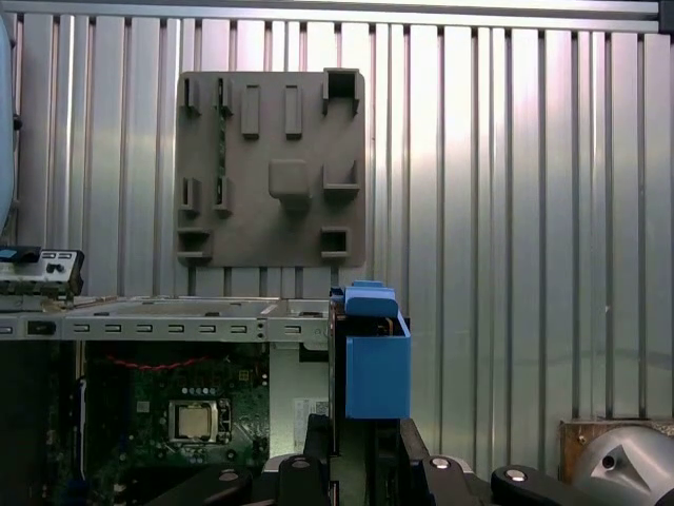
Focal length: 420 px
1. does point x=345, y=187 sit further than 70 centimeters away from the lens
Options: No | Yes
No
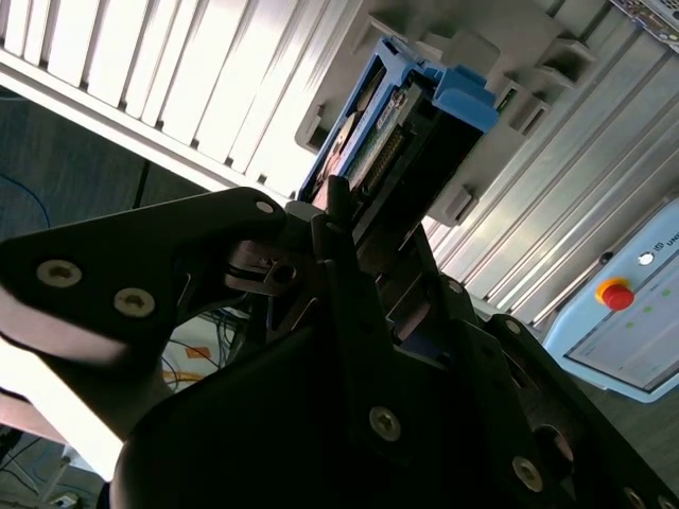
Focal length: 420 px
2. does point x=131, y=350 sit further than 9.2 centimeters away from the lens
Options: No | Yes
No
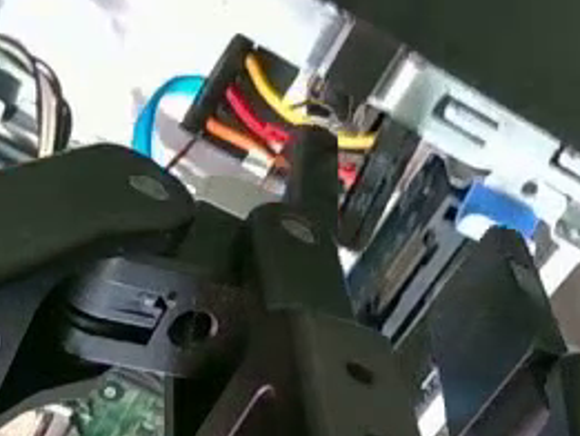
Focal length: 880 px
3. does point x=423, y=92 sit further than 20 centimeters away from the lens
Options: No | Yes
No
